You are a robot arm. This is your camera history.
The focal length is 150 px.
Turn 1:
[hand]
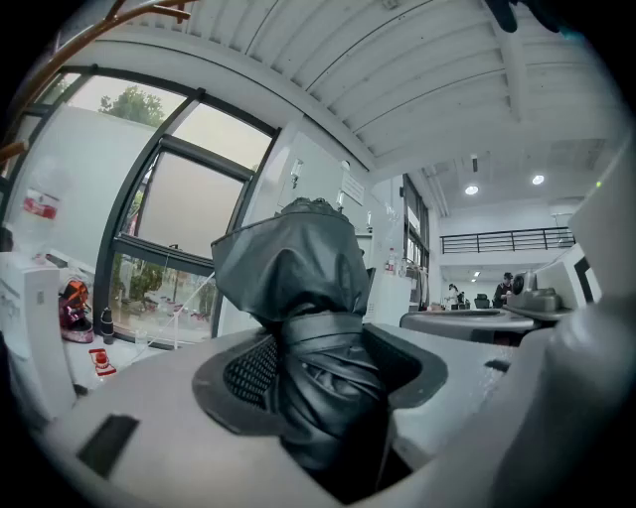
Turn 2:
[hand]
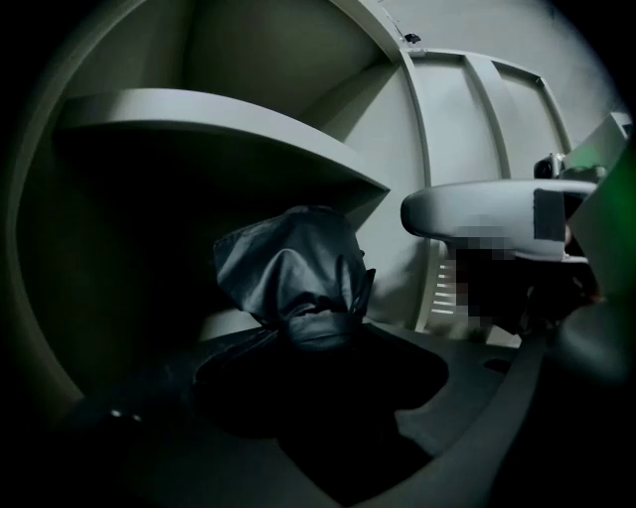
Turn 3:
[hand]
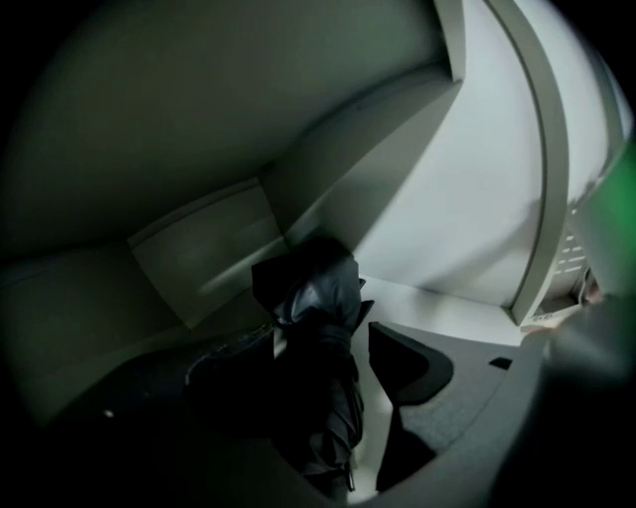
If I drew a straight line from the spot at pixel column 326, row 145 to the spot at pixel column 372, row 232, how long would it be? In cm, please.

11.3

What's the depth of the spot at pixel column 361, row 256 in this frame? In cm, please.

20.6

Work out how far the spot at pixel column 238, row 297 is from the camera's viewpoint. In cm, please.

28.4

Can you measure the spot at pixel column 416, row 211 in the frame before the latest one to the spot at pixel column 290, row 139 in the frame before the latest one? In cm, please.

8.6

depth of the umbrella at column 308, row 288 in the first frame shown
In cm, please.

7.2

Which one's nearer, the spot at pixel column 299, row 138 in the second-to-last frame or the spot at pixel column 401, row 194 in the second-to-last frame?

spot at pixel column 299, row 138 in the second-to-last frame

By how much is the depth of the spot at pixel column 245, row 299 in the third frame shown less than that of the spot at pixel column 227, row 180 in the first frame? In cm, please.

84.7

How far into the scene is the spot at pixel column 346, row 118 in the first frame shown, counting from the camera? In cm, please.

133.1

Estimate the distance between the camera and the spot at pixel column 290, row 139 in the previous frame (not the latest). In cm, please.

8.1

